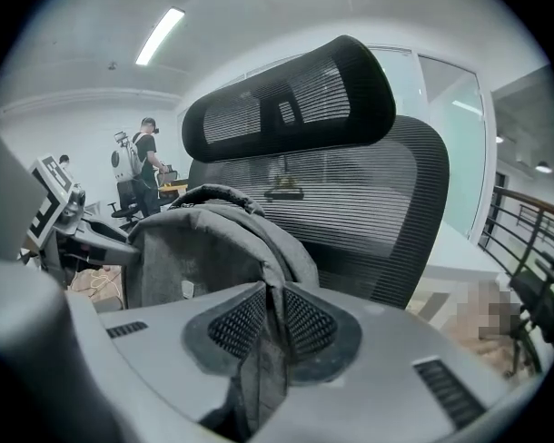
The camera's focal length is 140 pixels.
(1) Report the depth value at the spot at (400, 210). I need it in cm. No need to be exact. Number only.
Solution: 14
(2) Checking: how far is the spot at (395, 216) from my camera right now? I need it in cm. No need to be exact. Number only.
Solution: 15
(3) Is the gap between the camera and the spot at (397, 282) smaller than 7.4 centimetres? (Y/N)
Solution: N
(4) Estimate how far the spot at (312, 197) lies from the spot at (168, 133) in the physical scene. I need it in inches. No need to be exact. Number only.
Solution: 154
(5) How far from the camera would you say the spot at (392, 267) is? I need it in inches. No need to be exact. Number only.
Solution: 6
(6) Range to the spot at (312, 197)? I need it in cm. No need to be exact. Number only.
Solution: 19
